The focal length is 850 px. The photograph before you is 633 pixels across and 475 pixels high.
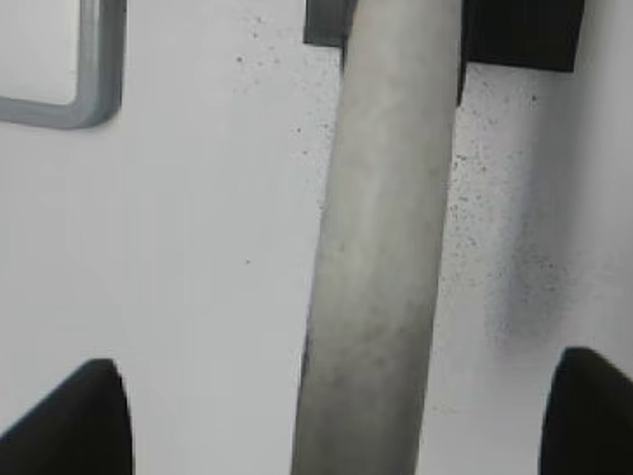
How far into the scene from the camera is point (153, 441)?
0.30 meters

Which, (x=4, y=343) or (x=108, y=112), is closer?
(x=108, y=112)

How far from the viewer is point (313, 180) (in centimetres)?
26.4

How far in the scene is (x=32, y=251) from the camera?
0.29 metres

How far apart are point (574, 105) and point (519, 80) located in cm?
1.7

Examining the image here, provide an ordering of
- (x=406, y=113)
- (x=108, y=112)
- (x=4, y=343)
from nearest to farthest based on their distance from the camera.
(x=406, y=113) < (x=108, y=112) < (x=4, y=343)

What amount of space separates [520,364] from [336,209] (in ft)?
0.53

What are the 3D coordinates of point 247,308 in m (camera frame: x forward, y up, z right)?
(0.279, -0.023, -0.022)

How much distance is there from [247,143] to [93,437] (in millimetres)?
167

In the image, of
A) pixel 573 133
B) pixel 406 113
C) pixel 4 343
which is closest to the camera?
pixel 406 113

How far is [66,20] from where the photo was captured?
26.0cm

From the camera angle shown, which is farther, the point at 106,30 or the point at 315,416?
the point at 106,30

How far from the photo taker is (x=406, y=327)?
0.12 metres

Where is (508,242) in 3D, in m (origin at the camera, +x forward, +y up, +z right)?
(0.257, -0.002, 0.058)

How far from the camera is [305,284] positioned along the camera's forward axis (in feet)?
0.90

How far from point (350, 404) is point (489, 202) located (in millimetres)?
145

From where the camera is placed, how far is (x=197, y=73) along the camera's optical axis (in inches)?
10.30

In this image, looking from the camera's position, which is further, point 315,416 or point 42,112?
point 42,112

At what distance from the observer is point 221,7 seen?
25.5 cm

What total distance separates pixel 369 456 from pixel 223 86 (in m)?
0.16

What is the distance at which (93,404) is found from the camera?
0.11 m

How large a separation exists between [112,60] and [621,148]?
0.15m

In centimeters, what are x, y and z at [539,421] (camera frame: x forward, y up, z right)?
(27.1, -5.9, 7.2)
